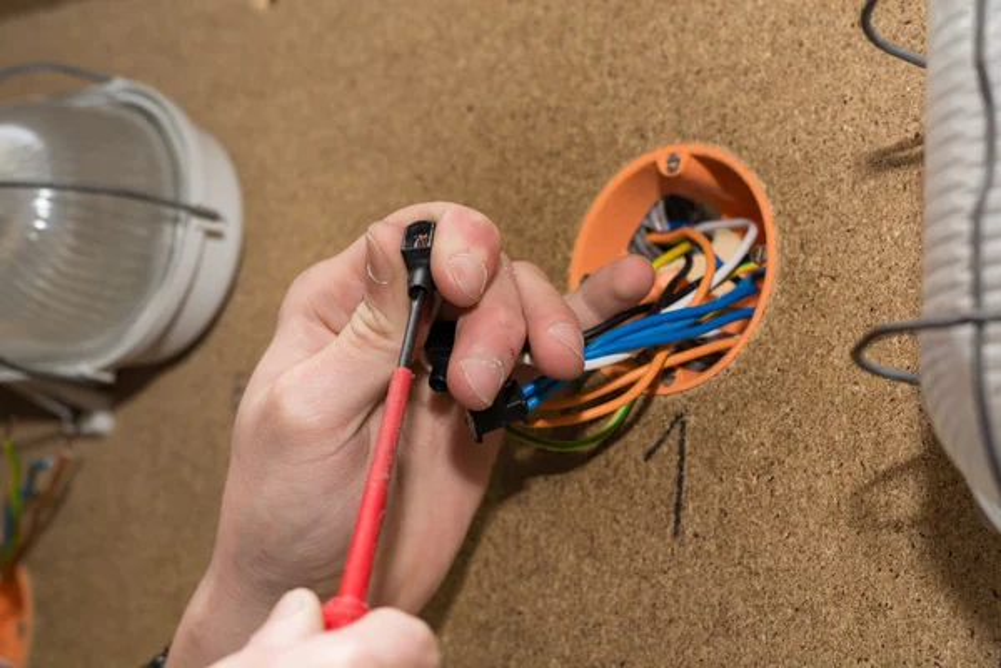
farthest of the screwdriver at (384, 441) and the bundle of wires at (654, 328):
bundle of wires
the bundle of wires at (654, 328) measured width (inches):
2.1
3D dist the electrical wire at (638, 374) to the white wire at (689, 298) (inches):
1.4
